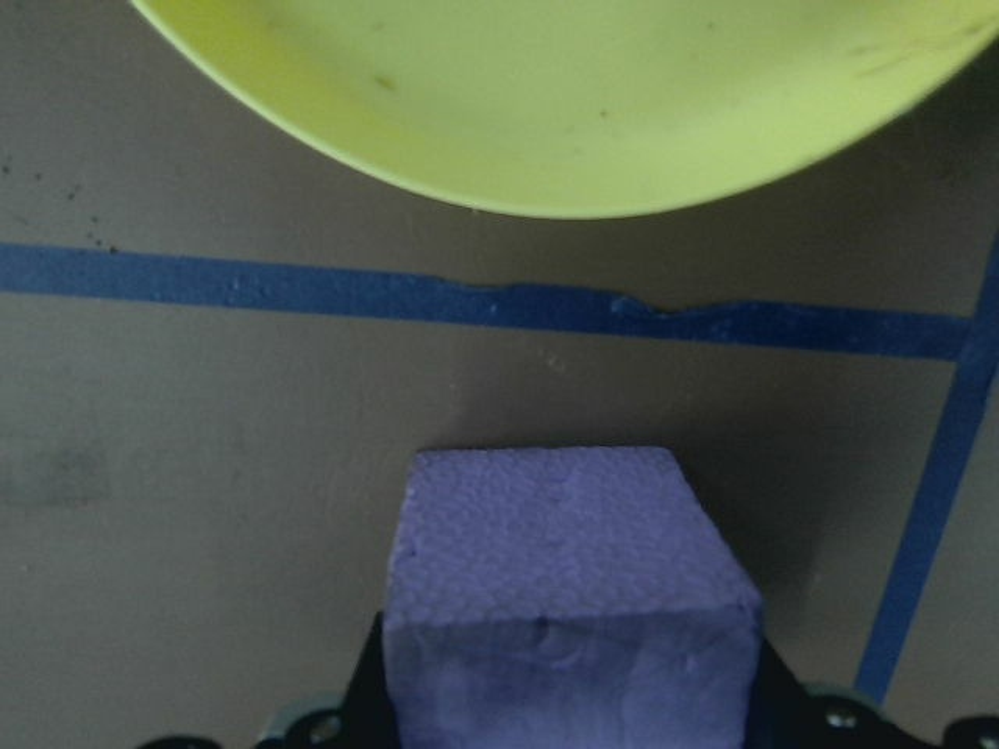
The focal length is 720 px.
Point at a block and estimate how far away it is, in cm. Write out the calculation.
Pixel: (570, 599)
Edge pixels: (387, 597), (760, 597)
Size in the image = 760 - 387 = 373 px
Physical size ~ 6.0 cm
Depth = focal length * physical size / size in the image = 720 * 6.0 / 373 = 11.6 cm
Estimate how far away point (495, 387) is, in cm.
16.3
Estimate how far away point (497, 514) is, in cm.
13.6
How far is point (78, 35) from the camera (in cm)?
13.6
